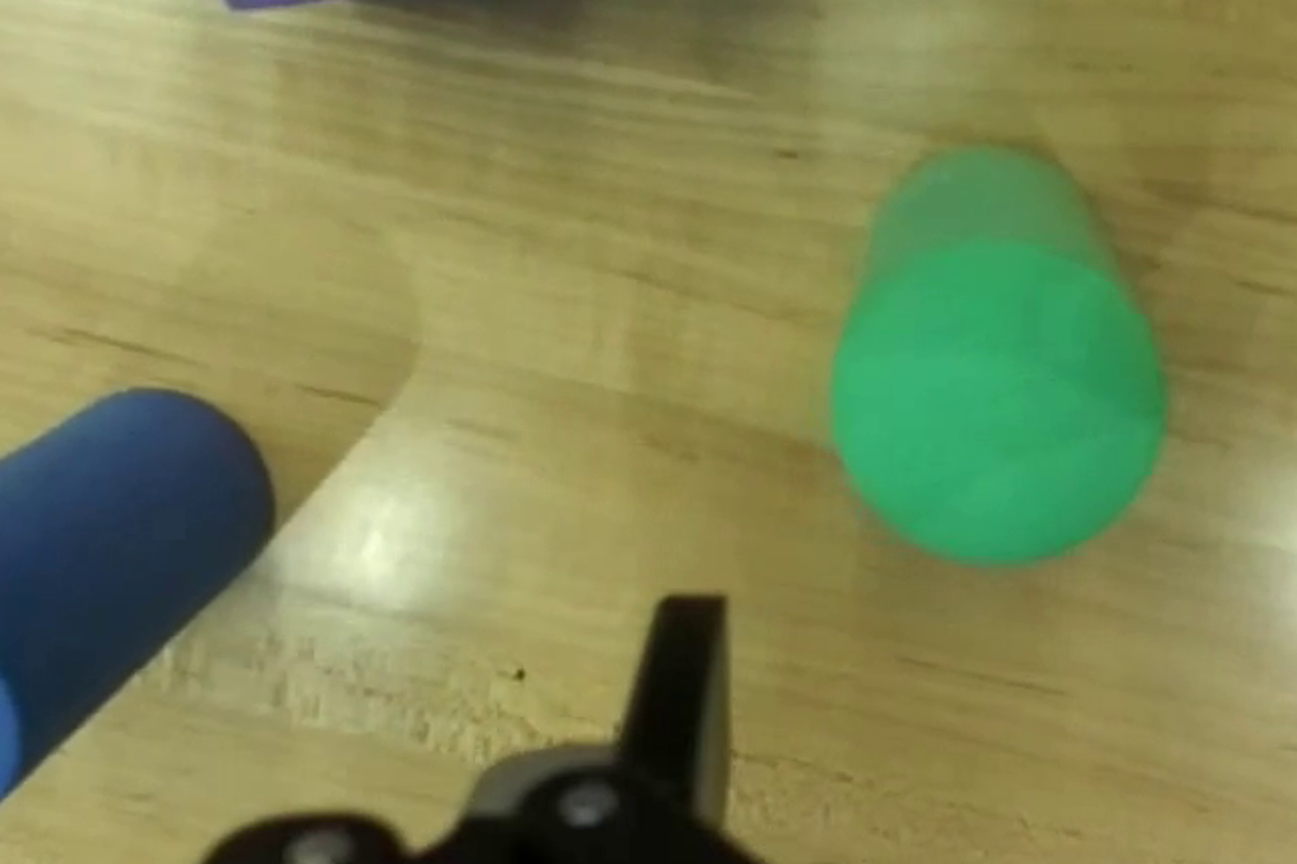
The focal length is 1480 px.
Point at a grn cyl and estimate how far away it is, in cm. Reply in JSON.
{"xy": [1001, 393], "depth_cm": 16.4}
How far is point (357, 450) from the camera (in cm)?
25.8
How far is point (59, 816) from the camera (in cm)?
29.2
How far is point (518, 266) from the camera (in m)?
0.244
